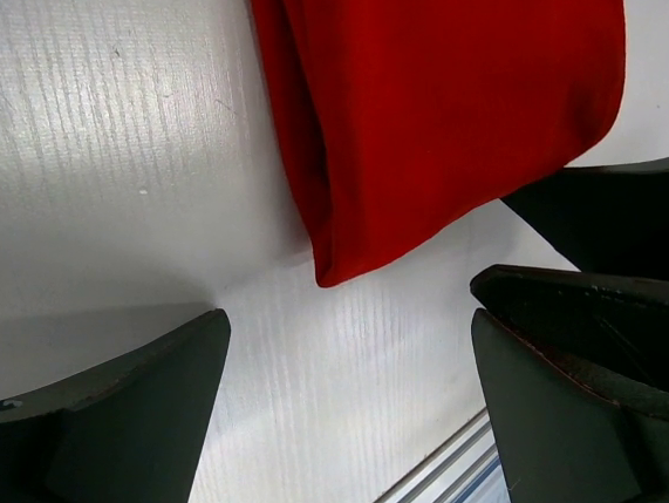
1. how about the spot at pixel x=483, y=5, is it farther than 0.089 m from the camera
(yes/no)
Yes
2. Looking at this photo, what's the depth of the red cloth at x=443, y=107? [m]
I'd say 0.146 m.
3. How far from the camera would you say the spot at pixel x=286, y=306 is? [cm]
About 17.0 cm from the camera.
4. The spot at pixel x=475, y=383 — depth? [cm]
29.2 cm, roughly.
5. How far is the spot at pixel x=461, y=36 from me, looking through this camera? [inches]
5.6 in from the camera.
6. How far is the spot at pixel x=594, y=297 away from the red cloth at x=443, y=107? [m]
Around 0.075 m.
